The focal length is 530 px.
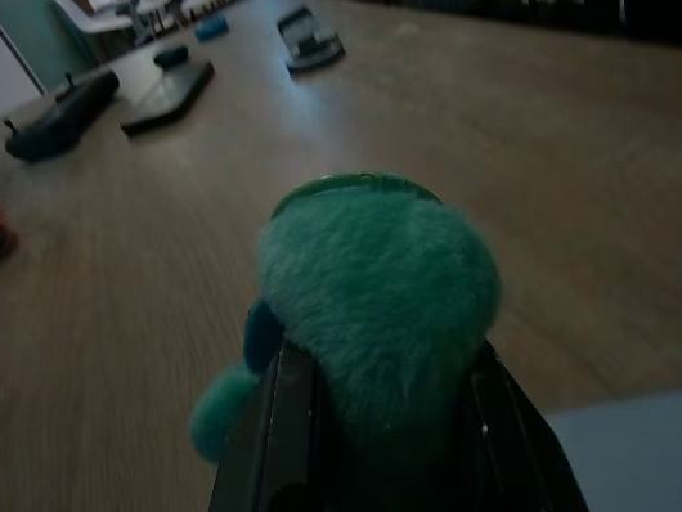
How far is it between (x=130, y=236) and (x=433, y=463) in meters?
0.349

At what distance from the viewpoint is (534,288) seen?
0.733 feet

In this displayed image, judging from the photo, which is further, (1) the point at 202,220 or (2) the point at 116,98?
(2) the point at 116,98

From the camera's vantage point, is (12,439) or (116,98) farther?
(116,98)

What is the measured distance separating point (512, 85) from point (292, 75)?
0.248 metres

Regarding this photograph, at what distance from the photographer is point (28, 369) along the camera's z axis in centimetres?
29.6

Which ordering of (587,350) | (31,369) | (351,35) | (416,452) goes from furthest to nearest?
(351,35), (31,369), (587,350), (416,452)

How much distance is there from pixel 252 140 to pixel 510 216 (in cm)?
24.9

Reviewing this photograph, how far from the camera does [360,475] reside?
7.8cm

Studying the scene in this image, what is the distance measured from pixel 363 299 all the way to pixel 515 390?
0.084 ft

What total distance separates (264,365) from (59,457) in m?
0.191

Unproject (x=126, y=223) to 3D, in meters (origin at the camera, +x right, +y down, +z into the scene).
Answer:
(-0.162, -0.025, 0.399)

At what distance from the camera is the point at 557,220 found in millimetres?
251

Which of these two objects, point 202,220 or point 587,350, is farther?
point 202,220

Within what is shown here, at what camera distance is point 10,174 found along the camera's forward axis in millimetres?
606

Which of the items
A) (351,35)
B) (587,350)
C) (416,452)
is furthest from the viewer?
(351,35)

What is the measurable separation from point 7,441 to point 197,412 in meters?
0.203

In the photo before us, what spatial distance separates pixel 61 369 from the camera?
0.286 meters

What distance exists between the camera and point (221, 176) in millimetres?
406

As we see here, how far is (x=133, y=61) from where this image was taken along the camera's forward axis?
0.830 m

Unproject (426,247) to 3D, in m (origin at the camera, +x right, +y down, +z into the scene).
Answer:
(0.014, -0.001, 0.083)

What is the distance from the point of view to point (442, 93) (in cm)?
39.7

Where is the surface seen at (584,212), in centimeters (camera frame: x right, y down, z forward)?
(11.6, -2.1, 24.9)
